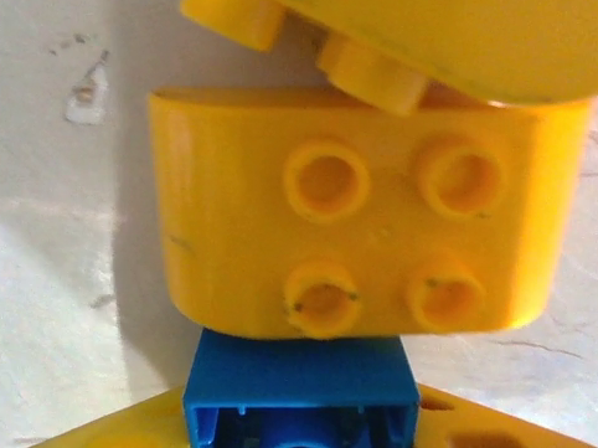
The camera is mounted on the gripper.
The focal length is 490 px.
Question: Where along the depth axis is pixel x=589, y=341, counting from the camera? Use inches.
Answer: 3.7 inches.

Question: Let me know the depth of pixel x=335, y=384. Use inches.
Answer: 2.6 inches.

Question: Depth estimate for pixel x=271, y=65, please. Use inches.
Answer: 2.8 inches.

